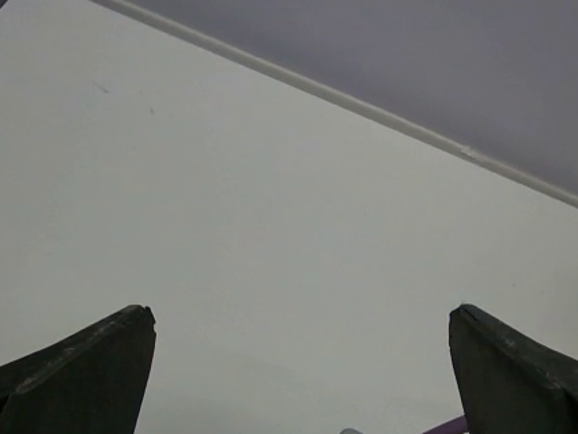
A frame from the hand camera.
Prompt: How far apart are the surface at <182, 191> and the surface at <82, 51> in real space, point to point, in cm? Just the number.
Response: 20.8

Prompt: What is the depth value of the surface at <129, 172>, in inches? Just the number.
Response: 20.7

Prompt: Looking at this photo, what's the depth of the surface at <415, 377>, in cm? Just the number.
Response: 49.5

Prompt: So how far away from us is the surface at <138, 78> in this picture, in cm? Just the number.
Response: 60.9

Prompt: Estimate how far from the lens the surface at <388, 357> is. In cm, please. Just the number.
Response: 49.8

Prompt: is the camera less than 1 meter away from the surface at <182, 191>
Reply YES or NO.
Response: YES

